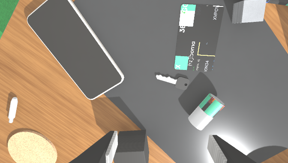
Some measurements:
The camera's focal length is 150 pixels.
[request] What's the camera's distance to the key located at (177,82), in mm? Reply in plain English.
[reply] The key located at (177,82) is at a depth of 216 millimetres.
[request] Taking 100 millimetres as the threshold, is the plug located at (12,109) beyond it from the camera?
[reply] Yes
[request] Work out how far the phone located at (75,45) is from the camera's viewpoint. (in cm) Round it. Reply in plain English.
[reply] The phone located at (75,45) appears at a camera distance of 21 centimetres.
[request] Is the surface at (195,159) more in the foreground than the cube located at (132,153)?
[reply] No
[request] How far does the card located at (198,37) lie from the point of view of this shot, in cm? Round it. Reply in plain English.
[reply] In camera coordinates, the card located at (198,37) has a depth of 20 centimetres.
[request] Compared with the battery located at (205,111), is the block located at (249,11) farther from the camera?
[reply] No
